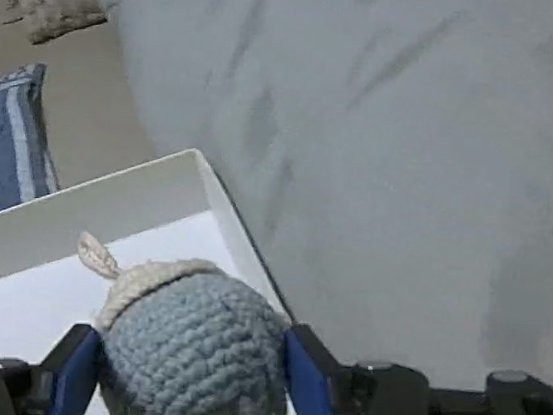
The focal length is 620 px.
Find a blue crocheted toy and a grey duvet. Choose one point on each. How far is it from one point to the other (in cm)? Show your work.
Blue crocheted toy: at (194, 368), depth ~ 11.6 cm
Grey duvet: at (504, 64), depth ~ 24.5 cm
Offset across the image ~ 16.1 cm
Depth offset = 24.5 - 11.6 = 12.9 cm
Total distance = sqrt(offset across the image**2 + depth offset**2) = sqrt(16.1**2 + 12.9**2) = 20.6 cm
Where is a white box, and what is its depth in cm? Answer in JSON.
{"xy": [5, 282], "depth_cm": 39.8}
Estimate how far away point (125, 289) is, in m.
0.134
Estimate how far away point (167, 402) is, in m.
0.115
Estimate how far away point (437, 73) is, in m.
0.259
